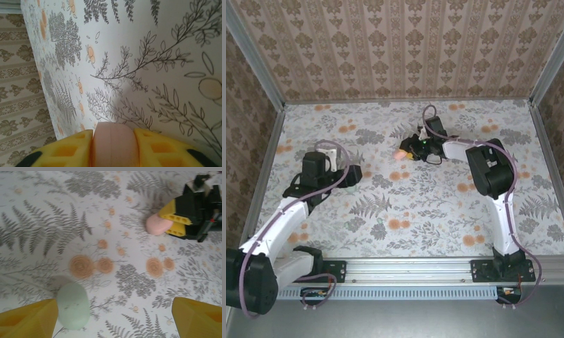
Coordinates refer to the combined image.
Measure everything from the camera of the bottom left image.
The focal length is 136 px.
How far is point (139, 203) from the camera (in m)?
0.319
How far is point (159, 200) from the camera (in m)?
0.352
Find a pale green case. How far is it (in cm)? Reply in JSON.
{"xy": [72, 306], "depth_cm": 17.2}
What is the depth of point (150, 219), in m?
0.288
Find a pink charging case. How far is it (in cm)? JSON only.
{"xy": [156, 224], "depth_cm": 27.8}
